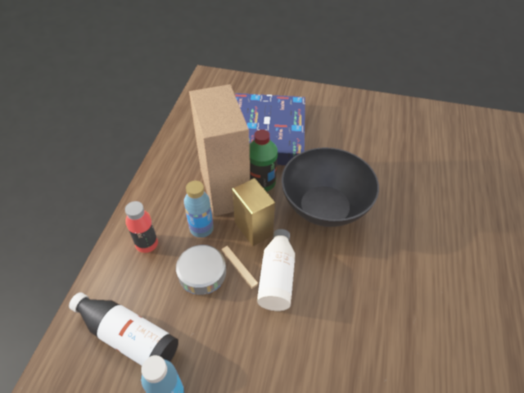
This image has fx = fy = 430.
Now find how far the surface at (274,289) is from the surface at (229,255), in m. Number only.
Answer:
0.13
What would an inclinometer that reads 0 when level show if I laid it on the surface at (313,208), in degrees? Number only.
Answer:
0
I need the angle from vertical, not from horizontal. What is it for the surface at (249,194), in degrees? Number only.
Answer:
90
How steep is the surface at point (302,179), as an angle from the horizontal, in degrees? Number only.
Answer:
53
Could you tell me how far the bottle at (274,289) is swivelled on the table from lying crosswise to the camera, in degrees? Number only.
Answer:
83
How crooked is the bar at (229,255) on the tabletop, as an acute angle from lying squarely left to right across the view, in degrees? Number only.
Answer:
53
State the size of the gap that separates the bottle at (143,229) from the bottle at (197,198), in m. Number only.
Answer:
0.06
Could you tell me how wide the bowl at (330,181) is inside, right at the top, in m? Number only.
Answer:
0.18
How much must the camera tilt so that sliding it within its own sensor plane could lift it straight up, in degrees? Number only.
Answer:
51
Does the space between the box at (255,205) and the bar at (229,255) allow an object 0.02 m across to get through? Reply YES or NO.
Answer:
YES
